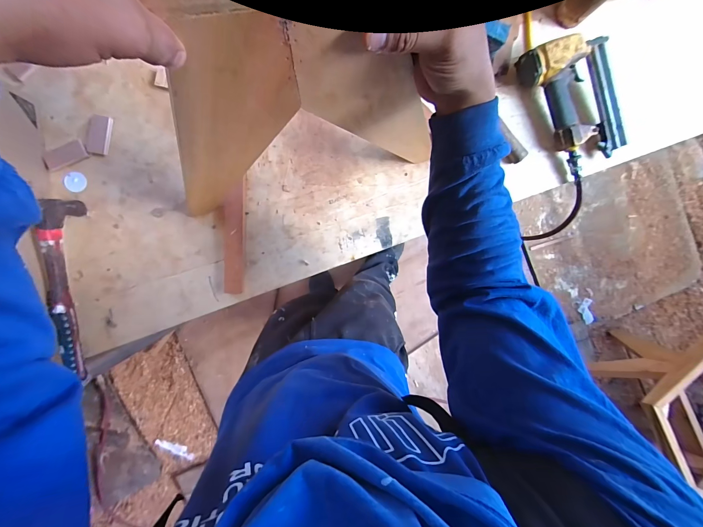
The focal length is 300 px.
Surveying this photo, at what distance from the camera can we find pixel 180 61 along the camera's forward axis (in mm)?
193

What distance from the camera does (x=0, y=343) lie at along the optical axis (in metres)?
0.160

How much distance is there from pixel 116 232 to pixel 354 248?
43.4 cm

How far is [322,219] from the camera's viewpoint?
562mm

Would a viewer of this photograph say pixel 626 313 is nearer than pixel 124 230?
No

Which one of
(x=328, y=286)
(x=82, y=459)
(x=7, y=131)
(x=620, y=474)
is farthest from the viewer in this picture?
(x=328, y=286)

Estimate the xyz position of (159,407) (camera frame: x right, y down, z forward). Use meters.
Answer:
(-0.872, 0.657, 1.347)

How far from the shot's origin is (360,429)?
27.8cm

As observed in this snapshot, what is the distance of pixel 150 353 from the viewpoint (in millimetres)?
1309

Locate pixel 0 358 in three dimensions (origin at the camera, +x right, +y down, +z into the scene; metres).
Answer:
(-0.192, 0.052, 0.162)

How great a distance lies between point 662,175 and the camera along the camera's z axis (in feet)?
4.498

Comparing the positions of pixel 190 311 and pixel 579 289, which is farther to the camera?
pixel 579 289

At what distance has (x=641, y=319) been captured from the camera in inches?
60.32

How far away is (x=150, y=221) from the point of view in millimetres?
541

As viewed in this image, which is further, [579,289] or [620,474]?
[579,289]

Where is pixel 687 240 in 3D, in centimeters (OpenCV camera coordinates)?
(160.1, -11.2, 141.5)

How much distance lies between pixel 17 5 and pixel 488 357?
1.170 feet

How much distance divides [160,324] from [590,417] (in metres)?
0.612

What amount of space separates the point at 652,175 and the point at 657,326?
76.7cm

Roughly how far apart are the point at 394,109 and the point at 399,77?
0.204 feet

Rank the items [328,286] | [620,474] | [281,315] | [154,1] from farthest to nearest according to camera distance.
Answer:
[328,286] > [281,315] > [620,474] > [154,1]

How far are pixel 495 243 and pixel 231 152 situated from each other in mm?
317

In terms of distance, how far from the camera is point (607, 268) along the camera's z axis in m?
1.467
